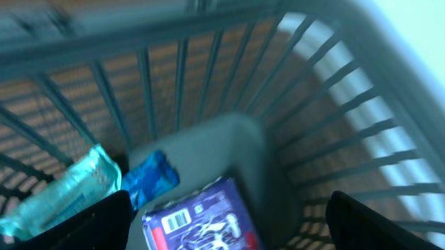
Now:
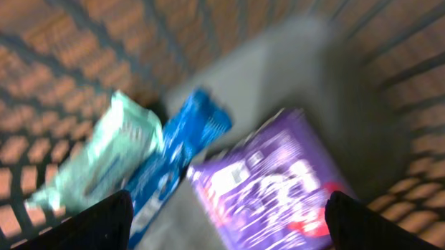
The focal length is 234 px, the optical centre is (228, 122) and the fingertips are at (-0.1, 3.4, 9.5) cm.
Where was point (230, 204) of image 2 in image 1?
[173, 243]
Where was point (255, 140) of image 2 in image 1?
[199, 195]
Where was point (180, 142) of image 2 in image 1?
[135, 190]
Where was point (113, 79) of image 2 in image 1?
[95, 129]
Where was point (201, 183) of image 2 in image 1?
[151, 225]
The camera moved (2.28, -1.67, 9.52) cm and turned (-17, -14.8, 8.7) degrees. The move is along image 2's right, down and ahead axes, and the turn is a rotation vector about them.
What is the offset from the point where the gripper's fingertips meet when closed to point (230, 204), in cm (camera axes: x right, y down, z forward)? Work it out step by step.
In image 1: (173, 243)
Lens distortion: small
Corrected for the turn = (173, 243) rotated by (17, 14.8, -8.7) degrees = (249, 165)
Parallax in y = 165 − 204 = -39 px
Pixels from centre = 165 − 122 = 43 px
Depth = (focal length × move down − pixels from centre × move ahead) / parallax = (234 × (-1.67) − 43 × 9.52) / (-39) = (-390.78 − 409.36) / (-39) = -800.14 / (-39) = 20.5 cm
Right of the camera = (x − centre x) × depth / focal length = (230 − 228) × 20.5 / 234 = 0.2 cm
Down from the camera = (y − centre y) × depth / focal length = (204 − 122) × 20.5 / 234 = 7.2 cm
Offset = (right, down, depth) − fingertips = (0.2, 7.2, 20.5) − (-0.1, 3.4, 9.5) = (0.3, 3.8, 11.0) cm
Is that point where the fingertips would close? no
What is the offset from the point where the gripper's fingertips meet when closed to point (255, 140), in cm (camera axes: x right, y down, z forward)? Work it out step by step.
In image 1: (199, 195)
Lens distortion: small
Corrected for the turn = (199, 195) rotated by (17, 14.8, -8.7) degrees = (266, 122)
Parallax in y = 122 − 140 = -18 px
Pixels from centre = 122 − 122 = 0 px
Depth = (focal length × move down − pixels from centre × move ahead) / parallax = (234 × (-1.67) − 0 × 9.52) / (-18) = (-390.78 − 0) / (-18) = -390.78 / (-18) = 21.7 cm
Right of the camera = (x − centre x) × depth / focal length = (255 − 228) × 21.7 / 234 = 2.5 cm
Down from the camera = (y − centre y) × depth / focal length = (140 − 122) × 21.7 / 234 = 1.7 cm
Offset = (right, down, depth) − fingertips = (2.5, 1.7, 21.7) − (-0.1, 3.4, 9.5) = (2.6, -1.7, 12.2) cm
Is that point where the fingertips would close? no
